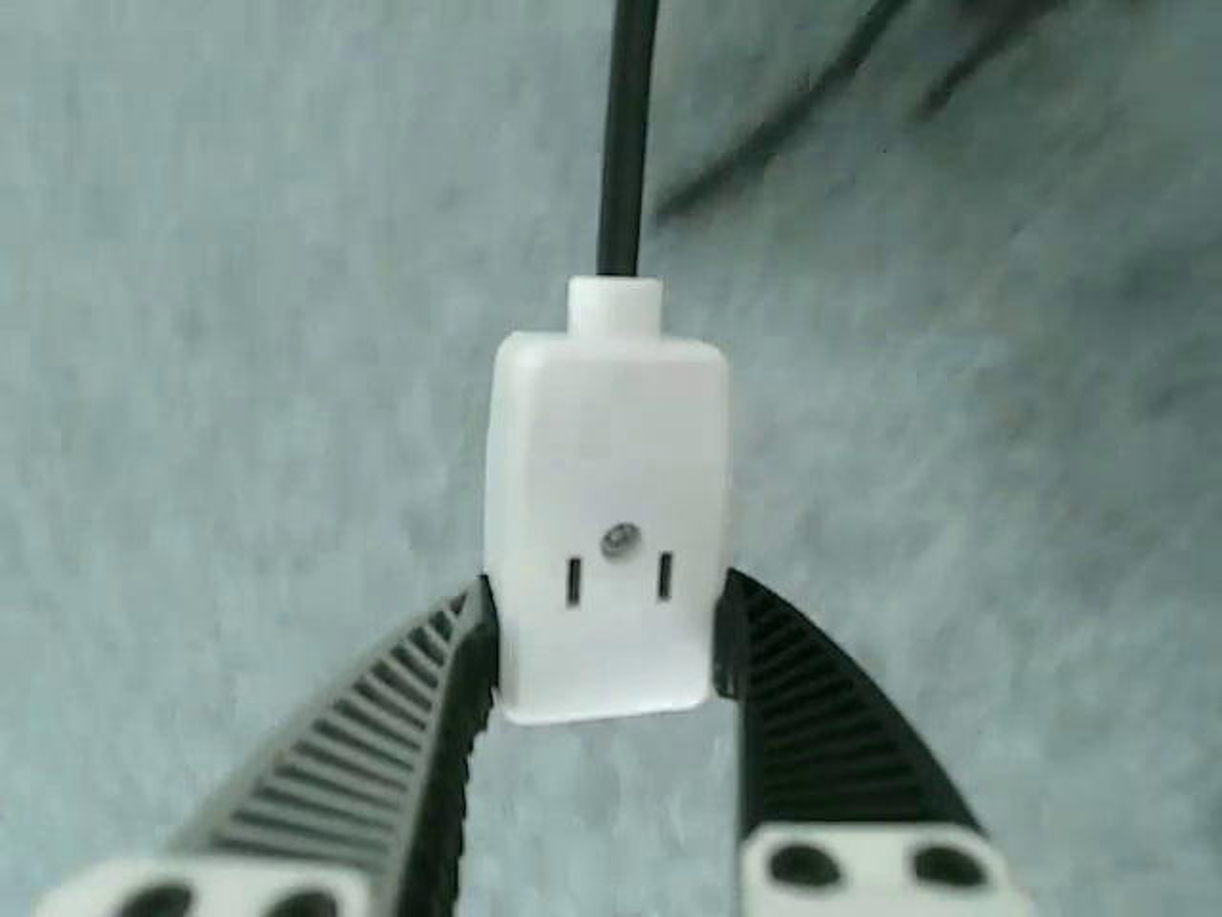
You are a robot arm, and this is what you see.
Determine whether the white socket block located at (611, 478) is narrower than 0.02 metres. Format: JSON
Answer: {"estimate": false}
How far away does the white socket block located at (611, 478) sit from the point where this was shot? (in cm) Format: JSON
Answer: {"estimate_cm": 12}
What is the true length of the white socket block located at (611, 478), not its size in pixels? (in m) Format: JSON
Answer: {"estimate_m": 0.06}
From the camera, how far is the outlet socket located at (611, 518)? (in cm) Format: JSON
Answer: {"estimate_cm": 12}
